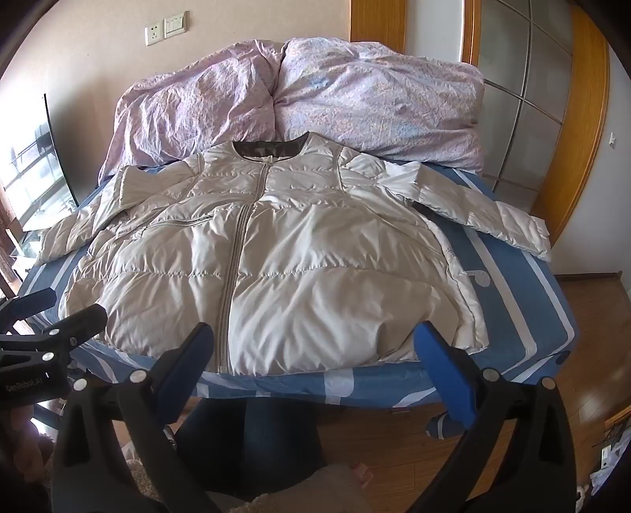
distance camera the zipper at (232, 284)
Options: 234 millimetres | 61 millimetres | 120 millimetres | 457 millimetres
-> 234 millimetres
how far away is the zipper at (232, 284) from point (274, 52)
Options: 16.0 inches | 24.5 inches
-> 24.5 inches
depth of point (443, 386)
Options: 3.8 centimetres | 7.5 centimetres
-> 7.5 centimetres
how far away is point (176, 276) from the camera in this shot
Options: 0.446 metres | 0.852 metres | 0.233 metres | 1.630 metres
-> 0.233 metres
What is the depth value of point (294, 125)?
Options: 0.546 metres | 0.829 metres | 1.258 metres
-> 0.546 metres
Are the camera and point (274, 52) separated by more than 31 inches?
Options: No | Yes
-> No
